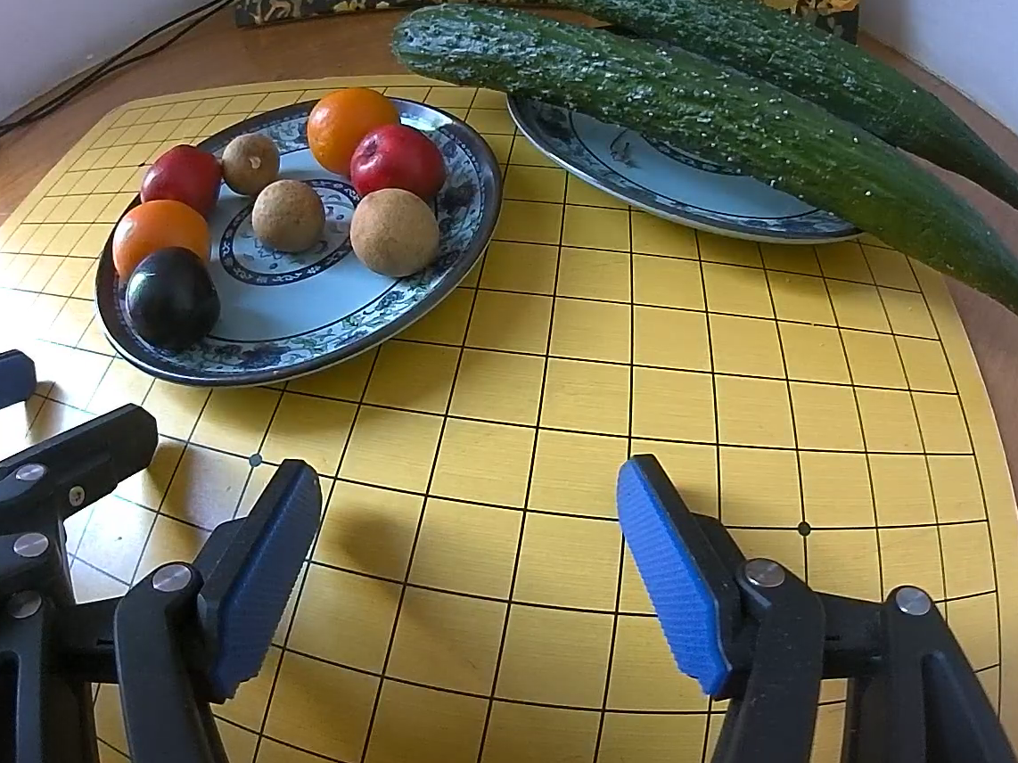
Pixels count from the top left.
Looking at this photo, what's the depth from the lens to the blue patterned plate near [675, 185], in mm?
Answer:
The blue patterned plate near [675, 185] sits about 187 millimetres away.
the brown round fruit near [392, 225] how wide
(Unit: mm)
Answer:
Around 26 millimetres, I'd say.
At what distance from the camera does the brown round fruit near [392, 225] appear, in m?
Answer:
Its depth is about 0.152 metres.
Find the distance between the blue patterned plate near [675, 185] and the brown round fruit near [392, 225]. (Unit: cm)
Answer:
10.5 centimetres
